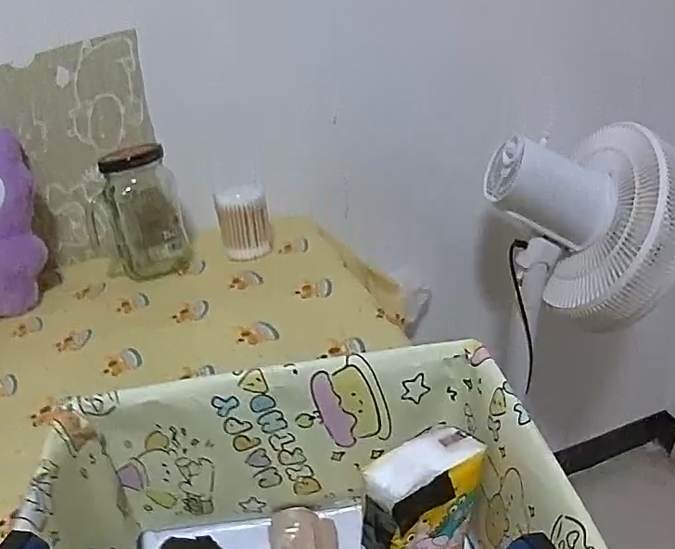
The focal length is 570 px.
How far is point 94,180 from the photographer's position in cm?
66.6

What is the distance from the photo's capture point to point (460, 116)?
2.569 feet

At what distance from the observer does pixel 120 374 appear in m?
0.439

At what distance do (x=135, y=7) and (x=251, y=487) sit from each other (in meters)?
0.585

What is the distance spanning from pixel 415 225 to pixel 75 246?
47.0 cm

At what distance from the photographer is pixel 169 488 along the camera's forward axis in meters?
0.253

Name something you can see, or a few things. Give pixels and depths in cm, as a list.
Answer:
- yellow tissue pack (425,511): 20.5 cm
- white fan (596,223): 67.0 cm
- box (281,427): 25.1 cm

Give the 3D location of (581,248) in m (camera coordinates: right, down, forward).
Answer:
(0.315, -0.043, 0.695)

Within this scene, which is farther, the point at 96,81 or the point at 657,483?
the point at 657,483

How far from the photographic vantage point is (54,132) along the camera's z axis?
626 millimetres

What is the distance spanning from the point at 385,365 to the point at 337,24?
1.864 ft

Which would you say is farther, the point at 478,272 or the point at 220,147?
the point at 478,272

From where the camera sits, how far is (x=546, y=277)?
0.740 m

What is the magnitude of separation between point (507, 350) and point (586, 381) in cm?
25.5

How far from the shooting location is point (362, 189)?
0.782 m

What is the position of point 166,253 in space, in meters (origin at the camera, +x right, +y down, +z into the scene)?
(-0.185, -0.026, 0.607)

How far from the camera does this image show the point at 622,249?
0.629m

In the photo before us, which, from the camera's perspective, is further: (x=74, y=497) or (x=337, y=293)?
(x=337, y=293)
